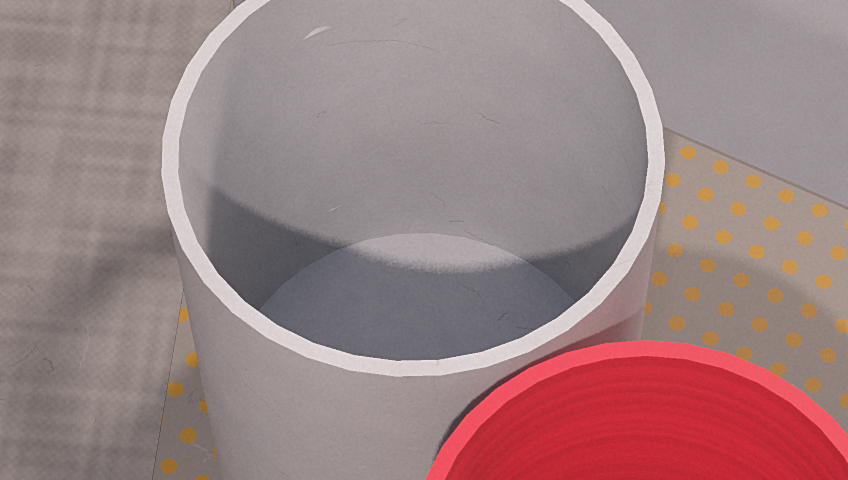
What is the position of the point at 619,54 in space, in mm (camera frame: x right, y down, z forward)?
(36, -34, 470)

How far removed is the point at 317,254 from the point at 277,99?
0.071 meters

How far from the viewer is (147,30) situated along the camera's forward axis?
607mm

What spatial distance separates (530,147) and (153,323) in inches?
3.91

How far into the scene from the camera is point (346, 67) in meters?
0.511

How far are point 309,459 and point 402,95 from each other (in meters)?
0.085

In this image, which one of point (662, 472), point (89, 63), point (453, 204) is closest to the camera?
point (662, 472)

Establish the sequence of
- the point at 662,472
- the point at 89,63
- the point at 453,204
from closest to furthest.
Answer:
the point at 662,472
the point at 453,204
the point at 89,63

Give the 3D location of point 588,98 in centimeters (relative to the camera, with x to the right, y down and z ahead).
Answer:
(3.2, -2.8, 49.4)

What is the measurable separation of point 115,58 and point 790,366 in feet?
0.574

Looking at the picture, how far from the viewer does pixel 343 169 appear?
544 mm

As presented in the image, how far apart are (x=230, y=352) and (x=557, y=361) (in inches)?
2.50

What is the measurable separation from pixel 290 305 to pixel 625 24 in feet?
2.999

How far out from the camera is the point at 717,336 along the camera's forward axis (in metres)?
0.567

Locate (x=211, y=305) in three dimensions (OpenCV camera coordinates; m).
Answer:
(-0.038, 0.012, 0.454)

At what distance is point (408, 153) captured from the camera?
54.5 centimetres

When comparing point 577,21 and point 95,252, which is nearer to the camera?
point 577,21

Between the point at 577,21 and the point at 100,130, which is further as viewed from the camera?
the point at 100,130

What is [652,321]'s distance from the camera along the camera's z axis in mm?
569

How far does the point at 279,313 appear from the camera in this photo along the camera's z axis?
1.857 ft

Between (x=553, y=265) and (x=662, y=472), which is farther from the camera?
(x=553, y=265)

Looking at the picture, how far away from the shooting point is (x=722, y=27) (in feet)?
4.780

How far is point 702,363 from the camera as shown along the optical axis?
1.439ft
